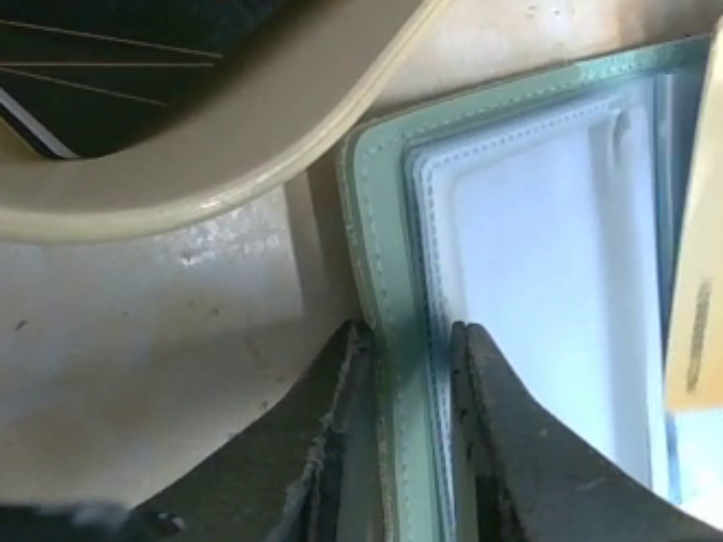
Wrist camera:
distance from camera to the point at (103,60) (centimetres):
10.0
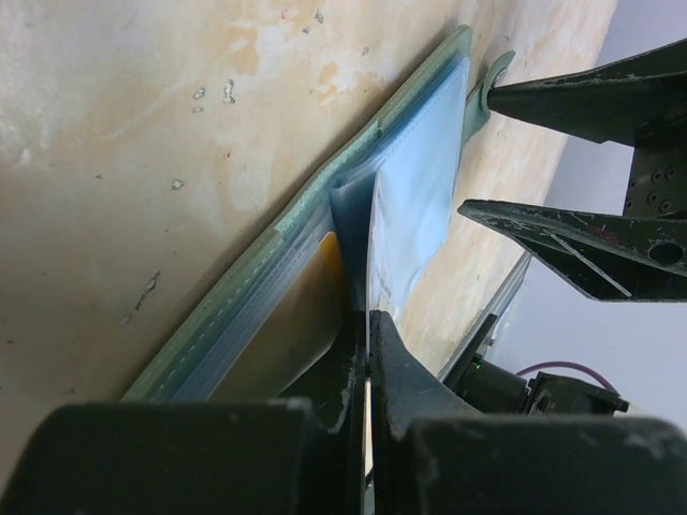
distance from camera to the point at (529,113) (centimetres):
19.6
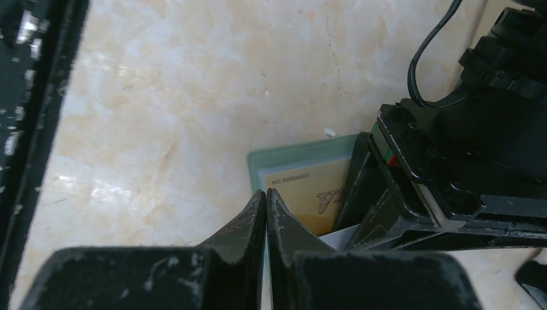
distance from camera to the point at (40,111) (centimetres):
16.2
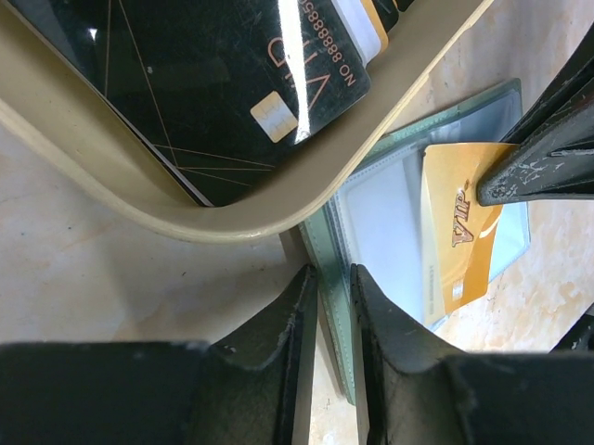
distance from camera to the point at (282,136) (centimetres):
10.6
